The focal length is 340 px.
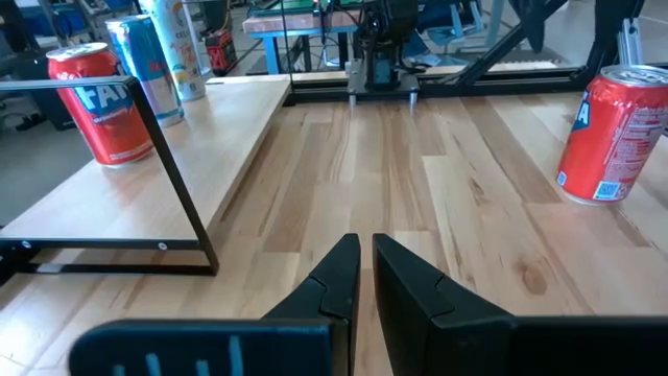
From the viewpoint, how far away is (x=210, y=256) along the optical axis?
0.959ft

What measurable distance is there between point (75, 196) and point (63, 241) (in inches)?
2.84

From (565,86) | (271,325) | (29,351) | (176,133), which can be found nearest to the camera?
(271,325)

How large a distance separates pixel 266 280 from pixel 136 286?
0.118 metres

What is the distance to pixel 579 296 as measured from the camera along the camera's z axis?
0.259 meters

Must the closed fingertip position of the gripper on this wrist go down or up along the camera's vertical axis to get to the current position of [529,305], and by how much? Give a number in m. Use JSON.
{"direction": "down", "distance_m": 0.068}

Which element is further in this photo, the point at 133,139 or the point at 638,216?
the point at 133,139

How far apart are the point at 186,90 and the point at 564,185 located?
0.536 m

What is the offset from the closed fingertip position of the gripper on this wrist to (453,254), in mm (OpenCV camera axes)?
(96, 38, 195)

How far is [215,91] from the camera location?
1.921 ft

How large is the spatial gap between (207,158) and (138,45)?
0.169 metres

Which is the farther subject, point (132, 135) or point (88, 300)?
point (132, 135)

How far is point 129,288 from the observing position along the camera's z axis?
0.299 meters

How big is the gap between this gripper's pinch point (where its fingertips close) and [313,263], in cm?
20.7

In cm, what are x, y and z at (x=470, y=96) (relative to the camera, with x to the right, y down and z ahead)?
(24.0, -16.9, 60.2)

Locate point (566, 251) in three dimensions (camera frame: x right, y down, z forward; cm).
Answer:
(20.4, 5.3, 29.7)

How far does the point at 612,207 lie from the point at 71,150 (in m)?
3.185

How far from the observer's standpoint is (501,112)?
540 millimetres

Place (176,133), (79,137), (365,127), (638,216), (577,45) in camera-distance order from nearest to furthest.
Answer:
1. (638,216)
2. (176,133)
3. (365,127)
4. (79,137)
5. (577,45)

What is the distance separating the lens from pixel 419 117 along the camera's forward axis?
0.546 m

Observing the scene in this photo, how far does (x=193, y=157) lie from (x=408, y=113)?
0.346m

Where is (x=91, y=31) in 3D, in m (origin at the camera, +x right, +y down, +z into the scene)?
(-3.081, -2.004, 4.209)

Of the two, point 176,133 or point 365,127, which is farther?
point 365,127

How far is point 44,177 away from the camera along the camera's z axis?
2233 millimetres

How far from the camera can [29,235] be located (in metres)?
0.297

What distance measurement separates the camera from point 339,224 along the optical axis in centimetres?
35.1

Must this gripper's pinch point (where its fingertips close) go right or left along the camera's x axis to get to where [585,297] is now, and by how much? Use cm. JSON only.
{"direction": "right", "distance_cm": 18.2}
